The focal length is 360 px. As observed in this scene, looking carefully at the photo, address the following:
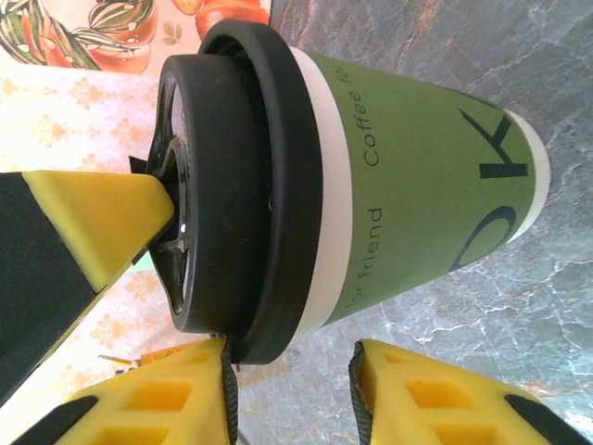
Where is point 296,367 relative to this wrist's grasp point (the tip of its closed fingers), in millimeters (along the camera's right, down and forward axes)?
(-4, 100, 236)

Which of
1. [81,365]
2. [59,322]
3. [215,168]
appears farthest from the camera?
[81,365]

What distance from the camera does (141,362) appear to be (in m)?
0.563

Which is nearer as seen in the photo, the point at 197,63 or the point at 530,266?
the point at 197,63

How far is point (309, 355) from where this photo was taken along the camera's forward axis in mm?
305

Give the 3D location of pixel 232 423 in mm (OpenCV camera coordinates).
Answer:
(-14, 41, 72)

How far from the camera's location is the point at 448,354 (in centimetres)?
17.5

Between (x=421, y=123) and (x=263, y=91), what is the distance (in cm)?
4.1

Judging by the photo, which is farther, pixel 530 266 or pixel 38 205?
pixel 530 266

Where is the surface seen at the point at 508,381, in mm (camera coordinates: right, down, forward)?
(86, 67, 149)

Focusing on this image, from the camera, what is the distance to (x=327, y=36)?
23.9 centimetres

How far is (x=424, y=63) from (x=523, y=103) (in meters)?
0.054

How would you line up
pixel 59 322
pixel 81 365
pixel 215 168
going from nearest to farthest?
pixel 215 168
pixel 59 322
pixel 81 365

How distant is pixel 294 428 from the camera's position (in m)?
0.347

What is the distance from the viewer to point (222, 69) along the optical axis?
3.04 inches

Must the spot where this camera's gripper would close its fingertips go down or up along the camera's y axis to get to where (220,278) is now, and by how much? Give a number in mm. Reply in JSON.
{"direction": "up", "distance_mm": 23}

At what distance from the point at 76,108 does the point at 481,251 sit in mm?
728

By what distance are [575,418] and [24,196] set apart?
0.614 feet

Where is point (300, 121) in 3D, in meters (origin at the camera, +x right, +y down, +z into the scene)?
(0.000, -0.018, 0.068)

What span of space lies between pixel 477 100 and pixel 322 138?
0.229 ft

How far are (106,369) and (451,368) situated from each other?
0.686 m

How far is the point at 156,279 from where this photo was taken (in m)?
0.665

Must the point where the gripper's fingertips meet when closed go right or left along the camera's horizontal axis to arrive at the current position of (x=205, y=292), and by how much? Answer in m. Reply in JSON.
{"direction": "left", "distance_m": 0.019}

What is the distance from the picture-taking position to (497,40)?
14.0cm

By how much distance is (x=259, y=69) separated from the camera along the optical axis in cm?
7.1

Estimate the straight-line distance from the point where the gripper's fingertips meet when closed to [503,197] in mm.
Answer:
73

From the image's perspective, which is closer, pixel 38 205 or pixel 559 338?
pixel 38 205
